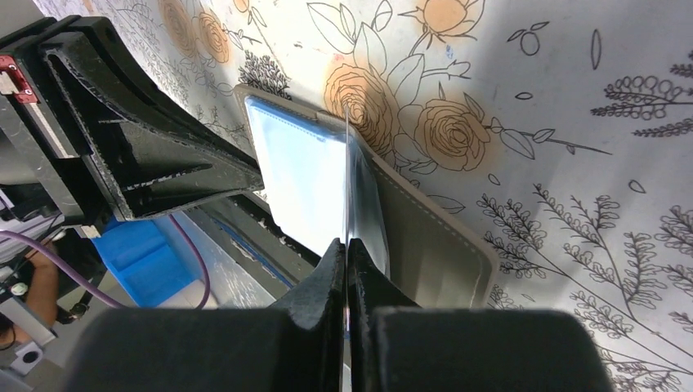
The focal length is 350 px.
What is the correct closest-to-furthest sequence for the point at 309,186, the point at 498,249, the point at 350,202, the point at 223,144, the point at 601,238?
the point at 601,238 → the point at 498,249 → the point at 350,202 → the point at 309,186 → the point at 223,144

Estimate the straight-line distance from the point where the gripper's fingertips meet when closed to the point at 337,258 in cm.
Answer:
3.5

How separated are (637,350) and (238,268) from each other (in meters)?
0.388

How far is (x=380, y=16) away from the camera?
114 millimetres

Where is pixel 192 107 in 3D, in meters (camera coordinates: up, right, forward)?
(0.071, -0.120, 0.268)

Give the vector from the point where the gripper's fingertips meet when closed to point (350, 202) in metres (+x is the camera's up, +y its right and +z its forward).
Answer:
(0.017, 0.001, 0.006)

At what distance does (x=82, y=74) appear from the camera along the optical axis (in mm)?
154

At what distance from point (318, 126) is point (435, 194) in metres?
0.059

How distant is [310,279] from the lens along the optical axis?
96 millimetres

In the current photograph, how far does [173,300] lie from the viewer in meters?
0.699

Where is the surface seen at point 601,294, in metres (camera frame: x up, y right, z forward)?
(-0.030, 0.080, 0.111)

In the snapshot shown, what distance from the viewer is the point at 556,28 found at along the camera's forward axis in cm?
8.3

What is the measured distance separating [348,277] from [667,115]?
86 mm

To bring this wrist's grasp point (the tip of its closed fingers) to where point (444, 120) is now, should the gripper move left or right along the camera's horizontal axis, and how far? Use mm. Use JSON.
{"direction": "right", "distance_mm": 32}

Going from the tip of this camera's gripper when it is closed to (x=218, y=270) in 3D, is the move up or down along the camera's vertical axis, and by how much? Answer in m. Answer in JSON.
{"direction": "down", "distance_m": 0.087}

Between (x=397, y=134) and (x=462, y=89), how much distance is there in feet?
0.111

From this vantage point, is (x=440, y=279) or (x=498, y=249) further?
(x=440, y=279)

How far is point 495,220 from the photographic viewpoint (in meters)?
0.125

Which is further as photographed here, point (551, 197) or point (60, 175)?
point (60, 175)

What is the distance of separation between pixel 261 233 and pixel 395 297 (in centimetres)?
23.9

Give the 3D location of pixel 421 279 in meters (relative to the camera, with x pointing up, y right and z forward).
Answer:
(-0.037, 0.034, 0.166)

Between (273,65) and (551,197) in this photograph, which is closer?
(551,197)

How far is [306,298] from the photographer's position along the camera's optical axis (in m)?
0.082

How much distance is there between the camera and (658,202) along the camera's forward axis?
0.087 m

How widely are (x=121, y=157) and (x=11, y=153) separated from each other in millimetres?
46

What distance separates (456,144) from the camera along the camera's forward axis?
0.119 metres

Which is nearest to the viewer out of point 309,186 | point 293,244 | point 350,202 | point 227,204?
point 350,202
